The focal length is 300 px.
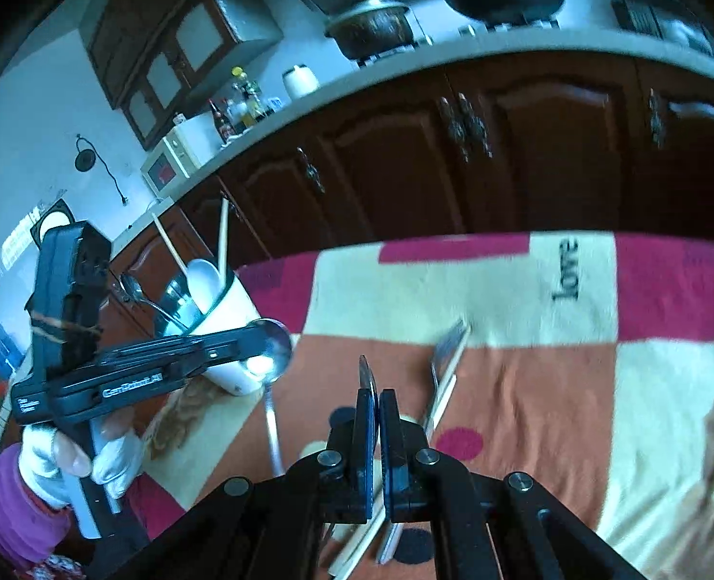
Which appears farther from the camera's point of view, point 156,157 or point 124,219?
point 124,219

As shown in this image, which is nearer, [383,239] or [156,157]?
[383,239]

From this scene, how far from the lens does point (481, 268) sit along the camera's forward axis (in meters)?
0.26

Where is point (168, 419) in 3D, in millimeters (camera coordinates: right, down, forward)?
(-295, 190, 360)

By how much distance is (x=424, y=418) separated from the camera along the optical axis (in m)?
0.21

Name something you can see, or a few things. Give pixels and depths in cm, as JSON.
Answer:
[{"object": "white holder", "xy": [235, 306], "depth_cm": 29.0}, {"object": "towel", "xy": [535, 390], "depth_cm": 18.8}]

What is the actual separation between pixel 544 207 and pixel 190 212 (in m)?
1.30

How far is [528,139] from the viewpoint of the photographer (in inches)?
18.65

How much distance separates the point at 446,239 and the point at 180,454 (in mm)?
414

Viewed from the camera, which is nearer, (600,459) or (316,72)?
(600,459)

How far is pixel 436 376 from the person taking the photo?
232mm

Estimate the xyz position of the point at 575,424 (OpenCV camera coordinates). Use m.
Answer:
(0.155, 0.090, 0.152)

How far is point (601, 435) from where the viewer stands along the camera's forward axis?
135 millimetres

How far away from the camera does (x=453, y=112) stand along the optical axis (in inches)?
20.08

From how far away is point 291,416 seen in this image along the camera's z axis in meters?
0.28

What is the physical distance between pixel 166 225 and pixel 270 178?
2.069ft

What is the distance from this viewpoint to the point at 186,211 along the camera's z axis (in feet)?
3.77

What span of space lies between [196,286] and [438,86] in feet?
1.83
